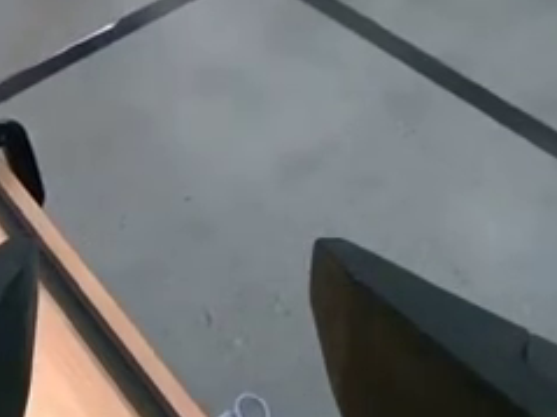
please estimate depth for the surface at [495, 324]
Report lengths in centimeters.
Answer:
8.5cm.
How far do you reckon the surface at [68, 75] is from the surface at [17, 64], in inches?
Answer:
6.5in.
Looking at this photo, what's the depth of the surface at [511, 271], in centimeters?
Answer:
169.2cm.
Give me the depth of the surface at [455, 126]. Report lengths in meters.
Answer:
1.940m.
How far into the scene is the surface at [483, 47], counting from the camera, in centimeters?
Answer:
212.7cm.
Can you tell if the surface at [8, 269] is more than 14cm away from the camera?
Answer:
No.
